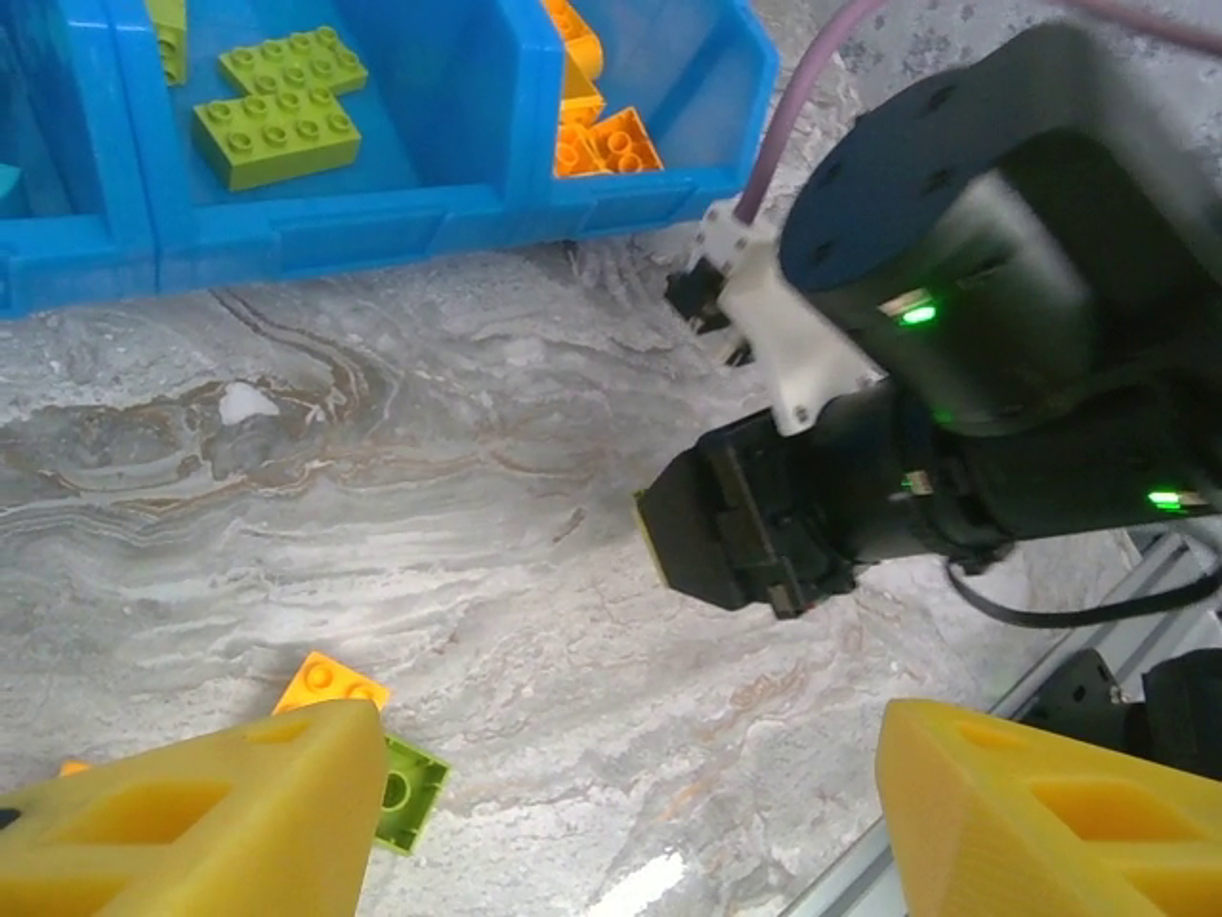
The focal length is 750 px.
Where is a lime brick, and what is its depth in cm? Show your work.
Pixel: (256, 142)
Edges: (201, 149), (354, 126)
Size in the image = sqrt((354 - 201)^2 + (149 - 126)^2) = 155 px
Real size ≈ 6.6 cm
Distance = focal length * real size / size in the image = 750 * 6.6 / 155 = 31.9 cm
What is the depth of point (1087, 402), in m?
0.17
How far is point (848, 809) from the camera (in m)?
0.37
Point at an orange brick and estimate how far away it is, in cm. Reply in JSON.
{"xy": [319, 679], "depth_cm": 26.0}
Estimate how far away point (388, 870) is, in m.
0.26
